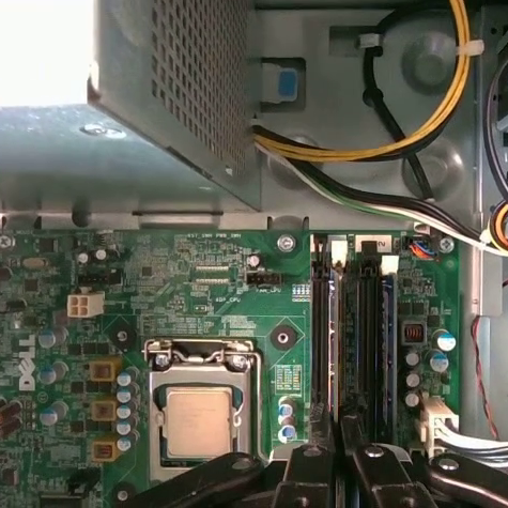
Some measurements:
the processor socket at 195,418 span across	3 centimetres
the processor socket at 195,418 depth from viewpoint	19 centimetres
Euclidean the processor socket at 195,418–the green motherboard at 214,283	6 centimetres
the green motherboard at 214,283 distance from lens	20 centimetres
